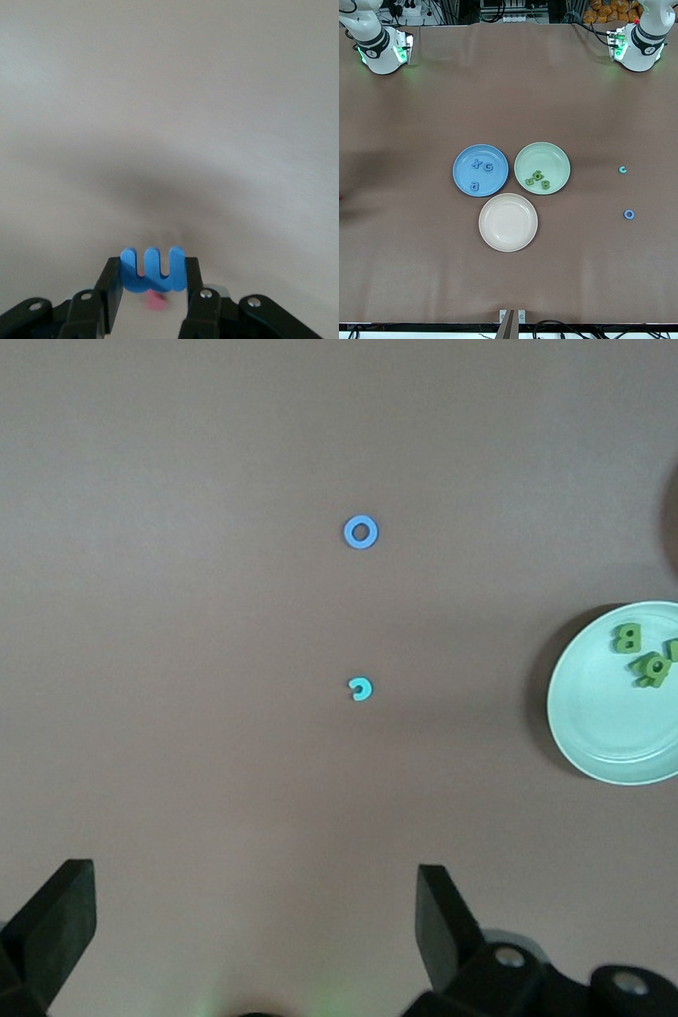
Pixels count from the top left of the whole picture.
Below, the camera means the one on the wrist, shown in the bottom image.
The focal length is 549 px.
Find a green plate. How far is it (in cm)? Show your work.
Location: (626, 742)
Opposite edges: (642, 603), (642, 784)
Apparent size = 784 - 603 = 181 px
Actual size ≈ 19.7 cm
Depth = focal length · actual size / apparent size = 549 · 19.7 / 181 = 59.8 cm
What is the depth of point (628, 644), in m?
0.57
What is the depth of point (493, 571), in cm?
56.5
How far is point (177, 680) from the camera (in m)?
0.59
